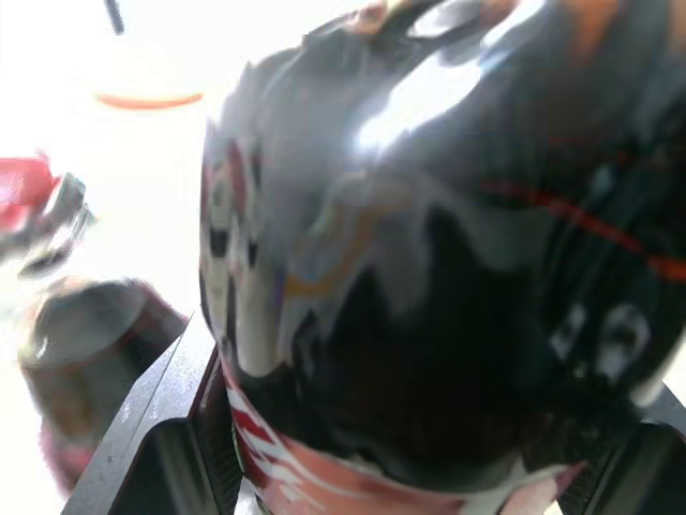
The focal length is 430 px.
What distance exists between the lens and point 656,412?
0.199 feet

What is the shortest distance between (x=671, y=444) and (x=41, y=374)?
0.12 meters

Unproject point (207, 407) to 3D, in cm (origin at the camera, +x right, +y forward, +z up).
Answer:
(-2.1, 6.4, -2.3)

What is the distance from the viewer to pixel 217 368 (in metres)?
0.07

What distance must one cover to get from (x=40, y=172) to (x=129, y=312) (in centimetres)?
26.3

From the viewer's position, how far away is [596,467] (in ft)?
0.21

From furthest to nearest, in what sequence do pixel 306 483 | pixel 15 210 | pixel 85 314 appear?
pixel 15 210 → pixel 85 314 → pixel 306 483

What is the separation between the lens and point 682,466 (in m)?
0.06

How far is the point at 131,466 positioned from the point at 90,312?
58 millimetres

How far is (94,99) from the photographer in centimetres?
40.8

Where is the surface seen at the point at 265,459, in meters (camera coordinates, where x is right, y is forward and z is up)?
(-0.011, 0.061, -0.029)

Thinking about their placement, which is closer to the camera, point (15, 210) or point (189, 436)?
point (189, 436)

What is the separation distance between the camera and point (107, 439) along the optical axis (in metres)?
0.06

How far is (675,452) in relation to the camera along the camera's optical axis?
0.06m

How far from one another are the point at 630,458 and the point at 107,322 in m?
0.11

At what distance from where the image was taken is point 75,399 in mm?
100

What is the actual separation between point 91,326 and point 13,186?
0.26 meters

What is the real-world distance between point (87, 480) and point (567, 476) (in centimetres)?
6.9

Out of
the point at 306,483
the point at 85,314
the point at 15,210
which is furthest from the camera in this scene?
the point at 15,210

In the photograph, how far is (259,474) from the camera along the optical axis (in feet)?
0.21

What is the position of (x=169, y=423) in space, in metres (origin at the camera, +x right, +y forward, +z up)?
(-0.025, 0.061, -0.024)

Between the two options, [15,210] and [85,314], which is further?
[15,210]

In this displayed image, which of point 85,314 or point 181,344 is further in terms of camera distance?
point 85,314
